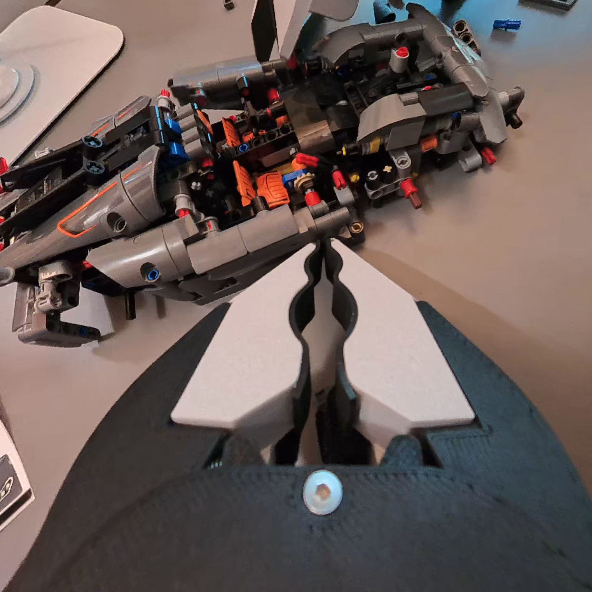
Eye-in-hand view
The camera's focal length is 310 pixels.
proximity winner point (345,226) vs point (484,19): point (345,226)
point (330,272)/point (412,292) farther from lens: point (412,292)
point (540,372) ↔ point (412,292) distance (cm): 6
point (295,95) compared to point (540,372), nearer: point (540,372)
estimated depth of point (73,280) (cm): 17
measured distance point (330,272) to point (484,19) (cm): 22
